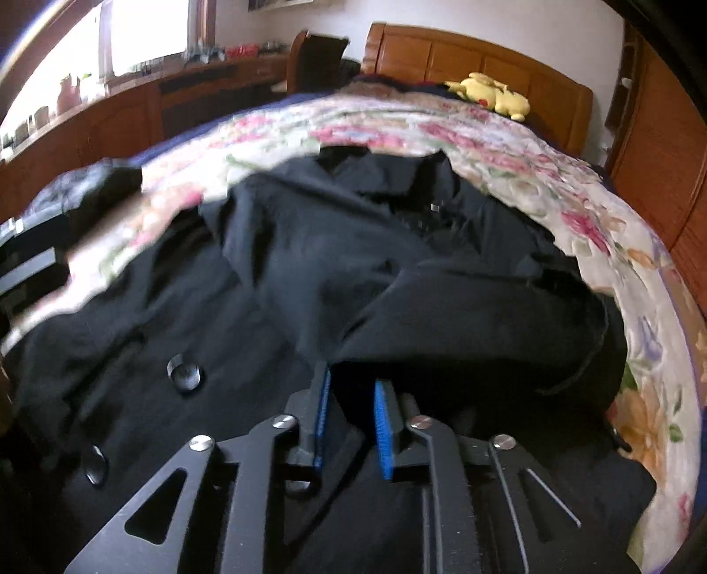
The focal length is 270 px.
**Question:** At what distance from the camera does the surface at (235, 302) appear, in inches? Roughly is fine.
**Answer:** Its depth is about 8 inches.

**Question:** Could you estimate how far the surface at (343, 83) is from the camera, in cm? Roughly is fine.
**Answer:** I'd say 110 centimeters.

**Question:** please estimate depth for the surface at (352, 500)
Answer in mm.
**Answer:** About 113 millimeters.

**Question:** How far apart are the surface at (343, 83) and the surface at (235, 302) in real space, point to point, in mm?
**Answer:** About 1447 millimeters, straight-line.

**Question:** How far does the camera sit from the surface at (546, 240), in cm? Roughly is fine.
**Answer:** Approximately 28 centimeters.

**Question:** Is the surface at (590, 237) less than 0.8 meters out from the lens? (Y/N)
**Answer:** Y

